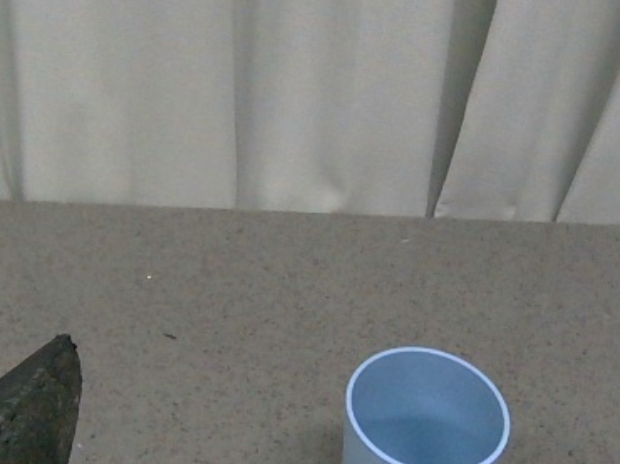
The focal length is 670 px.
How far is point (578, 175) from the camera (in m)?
0.641
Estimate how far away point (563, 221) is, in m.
0.676
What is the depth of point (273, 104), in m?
0.605
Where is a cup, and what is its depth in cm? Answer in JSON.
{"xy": [424, 441], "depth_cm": 37.6}
